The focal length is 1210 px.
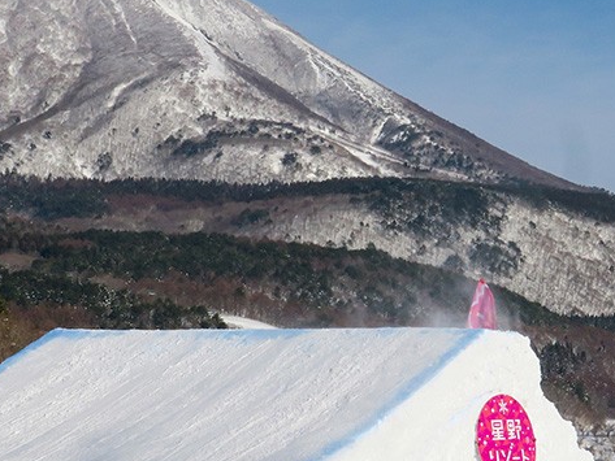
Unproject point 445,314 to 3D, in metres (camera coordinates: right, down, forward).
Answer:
(7.77, 4.77, 67.83)

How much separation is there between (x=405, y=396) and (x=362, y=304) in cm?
5958

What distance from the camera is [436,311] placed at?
70.6m

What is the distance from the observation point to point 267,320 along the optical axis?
195ft

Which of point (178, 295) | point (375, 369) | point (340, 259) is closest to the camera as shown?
point (375, 369)

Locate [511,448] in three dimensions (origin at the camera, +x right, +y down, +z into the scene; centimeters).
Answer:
(177, 189, 1035)

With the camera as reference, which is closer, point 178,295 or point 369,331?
point 369,331

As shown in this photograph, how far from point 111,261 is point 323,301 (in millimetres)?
11973

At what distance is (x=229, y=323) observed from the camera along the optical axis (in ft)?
172

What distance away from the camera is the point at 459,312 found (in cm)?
7060

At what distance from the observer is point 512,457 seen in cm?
1035

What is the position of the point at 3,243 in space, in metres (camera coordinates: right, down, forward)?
(-17.33, 0.80, 71.96)

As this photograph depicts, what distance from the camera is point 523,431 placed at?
1055cm

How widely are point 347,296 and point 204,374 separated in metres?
57.5

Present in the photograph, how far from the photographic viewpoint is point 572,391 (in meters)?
66.6

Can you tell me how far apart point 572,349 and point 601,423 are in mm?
14795

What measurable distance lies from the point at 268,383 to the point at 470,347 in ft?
6.34

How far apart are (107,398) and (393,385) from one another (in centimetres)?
359

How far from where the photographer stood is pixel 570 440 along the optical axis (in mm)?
11244

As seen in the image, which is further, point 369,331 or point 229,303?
point 229,303

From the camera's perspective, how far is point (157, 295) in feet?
193

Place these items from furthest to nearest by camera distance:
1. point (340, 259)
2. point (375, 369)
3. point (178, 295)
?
point (340, 259)
point (178, 295)
point (375, 369)
